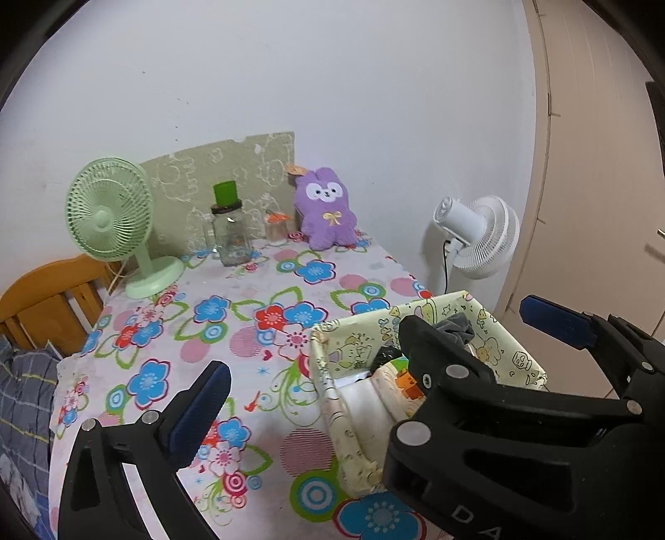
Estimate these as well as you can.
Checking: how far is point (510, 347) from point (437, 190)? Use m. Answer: Just about 0.726m.
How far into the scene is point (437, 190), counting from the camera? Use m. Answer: 0.790m, roughly.
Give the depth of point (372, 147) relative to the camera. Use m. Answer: Close to 0.647m.
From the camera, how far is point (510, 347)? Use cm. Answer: About 21.5cm.
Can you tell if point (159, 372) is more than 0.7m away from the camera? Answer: no
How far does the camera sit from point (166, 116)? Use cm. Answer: It's about 41.4cm away.
